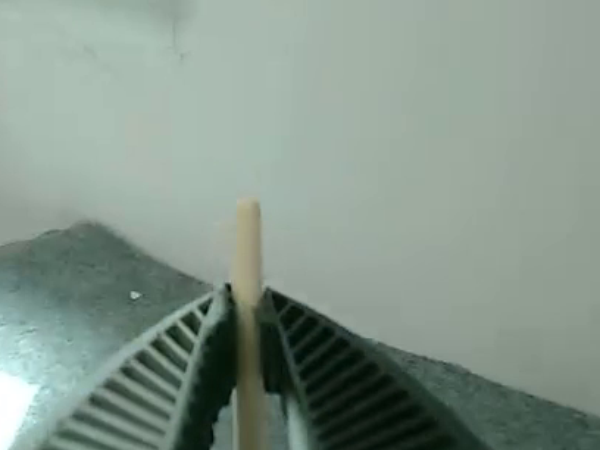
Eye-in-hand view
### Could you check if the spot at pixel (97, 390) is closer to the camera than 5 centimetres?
No

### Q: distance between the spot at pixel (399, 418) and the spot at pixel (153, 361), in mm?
37 millimetres

